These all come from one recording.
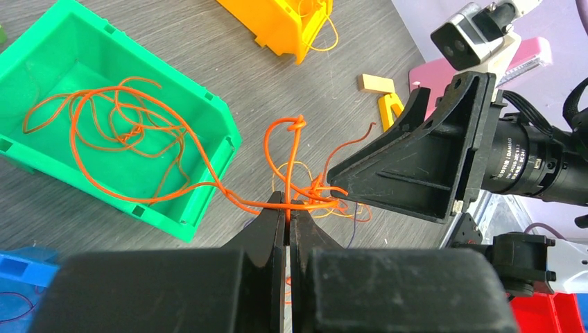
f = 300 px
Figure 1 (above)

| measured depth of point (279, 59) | 41 cm |
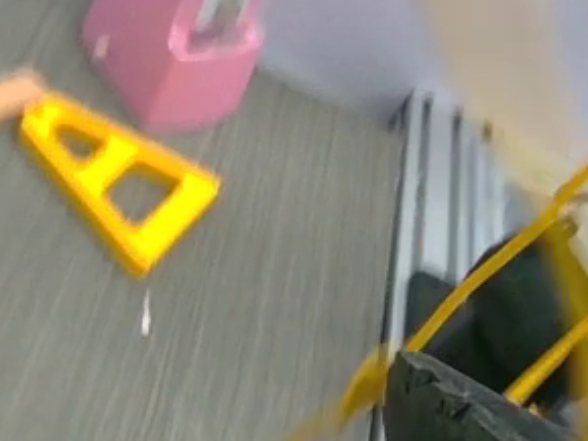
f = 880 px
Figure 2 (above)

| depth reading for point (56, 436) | 43 cm |
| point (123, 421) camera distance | 46 cm |
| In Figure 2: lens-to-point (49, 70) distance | 60 cm |
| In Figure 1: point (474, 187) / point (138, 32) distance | 35 cm |
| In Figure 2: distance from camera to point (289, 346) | 55 cm |
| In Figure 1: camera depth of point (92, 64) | 28 cm |
